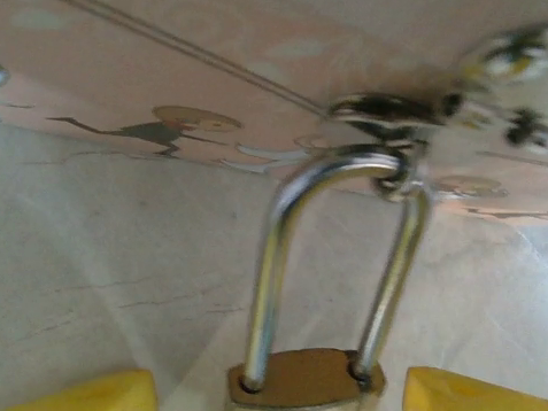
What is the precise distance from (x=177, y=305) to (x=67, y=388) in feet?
0.086

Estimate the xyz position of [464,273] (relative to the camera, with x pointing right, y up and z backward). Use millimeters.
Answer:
(62, -22, -145)

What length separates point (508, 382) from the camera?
0.499 ft

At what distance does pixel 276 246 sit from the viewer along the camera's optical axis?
0.063 metres

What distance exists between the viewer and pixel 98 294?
0.090 m

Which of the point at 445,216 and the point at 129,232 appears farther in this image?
the point at 445,216

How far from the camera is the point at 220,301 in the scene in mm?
102

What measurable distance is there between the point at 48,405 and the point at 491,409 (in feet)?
0.237

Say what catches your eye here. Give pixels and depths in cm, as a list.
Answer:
- pink tin (202,49): 4.7 cm
- brass padlock (299,410): 7.7 cm

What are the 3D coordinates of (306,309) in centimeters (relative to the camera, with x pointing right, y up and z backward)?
(0.8, -2.6, -11.4)

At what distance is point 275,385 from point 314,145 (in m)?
0.043

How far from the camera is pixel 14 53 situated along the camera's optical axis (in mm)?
52

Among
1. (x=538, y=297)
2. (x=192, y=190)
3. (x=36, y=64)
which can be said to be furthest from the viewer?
(x=538, y=297)

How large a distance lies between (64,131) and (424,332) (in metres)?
0.111

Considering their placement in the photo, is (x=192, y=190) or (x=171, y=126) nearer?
(x=171, y=126)

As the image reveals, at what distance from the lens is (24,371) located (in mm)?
82

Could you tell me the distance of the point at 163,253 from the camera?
0.318 ft

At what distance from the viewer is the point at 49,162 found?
8.7cm
